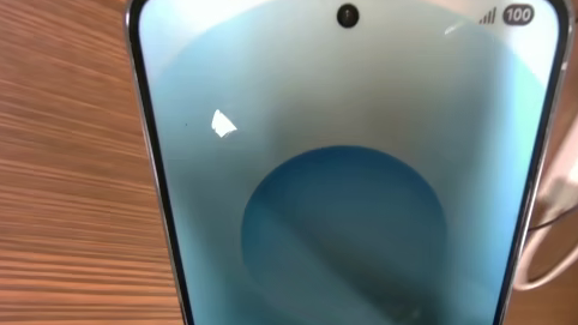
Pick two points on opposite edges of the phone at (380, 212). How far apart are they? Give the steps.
Physical span ~ 6.9 cm
Edges: (163, 212), (528, 212)
Span in pixels = 528 - 163 = 365 px
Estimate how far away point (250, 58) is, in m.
0.063
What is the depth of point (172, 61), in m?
0.063
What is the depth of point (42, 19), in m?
0.154
